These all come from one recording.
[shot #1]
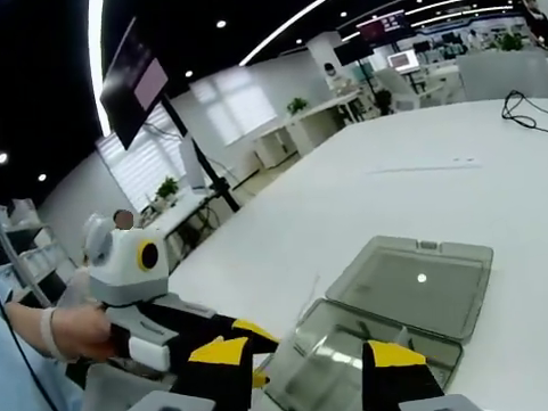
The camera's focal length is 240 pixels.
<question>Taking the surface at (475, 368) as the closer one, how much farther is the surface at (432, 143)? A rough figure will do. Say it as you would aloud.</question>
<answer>forty-one centimetres</answer>
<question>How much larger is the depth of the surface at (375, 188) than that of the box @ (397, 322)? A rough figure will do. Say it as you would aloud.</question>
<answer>thirty-one centimetres</answer>
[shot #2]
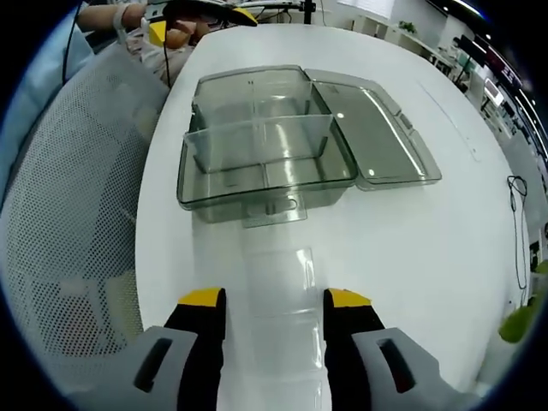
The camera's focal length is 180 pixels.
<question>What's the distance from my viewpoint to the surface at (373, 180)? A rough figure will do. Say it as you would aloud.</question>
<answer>twelve centimetres</answer>
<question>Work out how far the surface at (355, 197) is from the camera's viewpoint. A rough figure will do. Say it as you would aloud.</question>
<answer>fifteen centimetres</answer>
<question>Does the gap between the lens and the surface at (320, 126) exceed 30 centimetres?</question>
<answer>no</answer>
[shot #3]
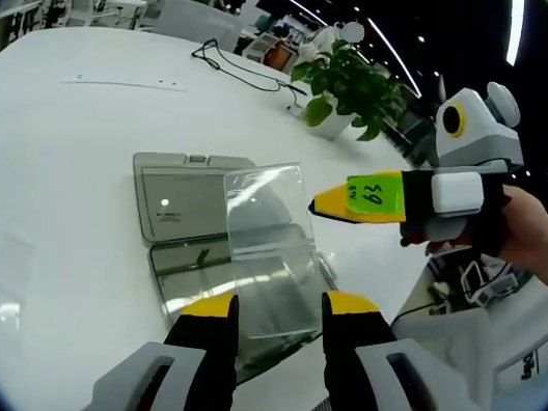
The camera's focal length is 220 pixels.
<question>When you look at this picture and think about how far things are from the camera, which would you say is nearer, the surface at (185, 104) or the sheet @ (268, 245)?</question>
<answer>the sheet @ (268, 245)</answer>
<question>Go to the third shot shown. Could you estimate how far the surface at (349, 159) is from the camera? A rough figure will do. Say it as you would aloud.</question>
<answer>sixty-five centimetres</answer>
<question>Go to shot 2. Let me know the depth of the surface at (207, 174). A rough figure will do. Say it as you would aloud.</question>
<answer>sixteen centimetres</answer>
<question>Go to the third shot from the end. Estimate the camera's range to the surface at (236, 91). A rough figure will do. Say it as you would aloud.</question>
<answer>four hundred ninety-six centimetres</answer>
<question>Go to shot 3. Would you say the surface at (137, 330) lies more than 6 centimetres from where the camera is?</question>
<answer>yes</answer>
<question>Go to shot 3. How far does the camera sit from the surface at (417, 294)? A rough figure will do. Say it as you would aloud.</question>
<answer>one hundred seventy-five centimetres</answer>
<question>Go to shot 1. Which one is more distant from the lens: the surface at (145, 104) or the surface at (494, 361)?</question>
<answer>the surface at (145, 104)</answer>
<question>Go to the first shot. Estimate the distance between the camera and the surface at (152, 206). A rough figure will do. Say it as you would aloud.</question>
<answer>three hundred thirty centimetres</answer>
